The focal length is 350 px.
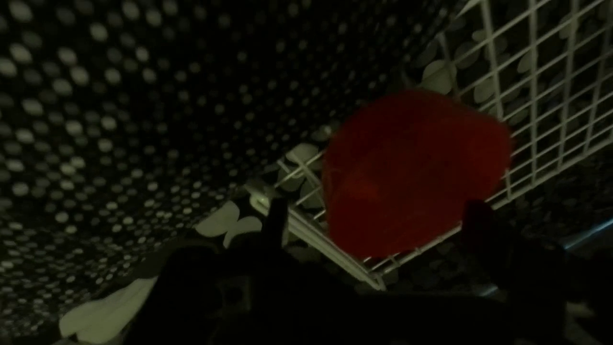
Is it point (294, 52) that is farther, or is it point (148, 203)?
point (148, 203)

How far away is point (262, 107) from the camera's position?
0.163 m

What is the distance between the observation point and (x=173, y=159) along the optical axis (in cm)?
16.1

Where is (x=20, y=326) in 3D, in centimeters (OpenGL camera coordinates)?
(-18.4, -9.7, -22.5)

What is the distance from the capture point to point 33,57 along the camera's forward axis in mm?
108

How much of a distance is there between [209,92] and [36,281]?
0.146 meters

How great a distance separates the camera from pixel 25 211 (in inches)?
5.63

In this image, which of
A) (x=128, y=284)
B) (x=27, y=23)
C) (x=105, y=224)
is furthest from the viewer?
(x=128, y=284)

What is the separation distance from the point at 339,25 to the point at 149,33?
0.248 feet

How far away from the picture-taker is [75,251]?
17.7 centimetres

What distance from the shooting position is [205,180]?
0.181 meters

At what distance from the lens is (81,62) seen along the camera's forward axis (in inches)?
4.51

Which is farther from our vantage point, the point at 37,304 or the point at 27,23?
the point at 37,304

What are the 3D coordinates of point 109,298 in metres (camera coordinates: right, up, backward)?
(-0.166, -0.104, -0.293)

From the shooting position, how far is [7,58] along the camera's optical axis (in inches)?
4.12

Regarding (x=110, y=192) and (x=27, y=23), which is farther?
(x=110, y=192)

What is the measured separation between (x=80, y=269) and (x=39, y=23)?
0.463 ft

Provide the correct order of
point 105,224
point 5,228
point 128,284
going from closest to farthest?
point 5,228 → point 105,224 → point 128,284

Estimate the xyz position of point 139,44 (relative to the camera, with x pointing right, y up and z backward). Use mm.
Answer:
(-57, 44, -119)

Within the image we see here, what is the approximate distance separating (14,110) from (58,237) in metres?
0.073

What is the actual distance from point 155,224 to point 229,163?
0.182 ft

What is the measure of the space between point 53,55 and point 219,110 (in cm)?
6.0

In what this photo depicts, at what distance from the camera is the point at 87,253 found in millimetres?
184
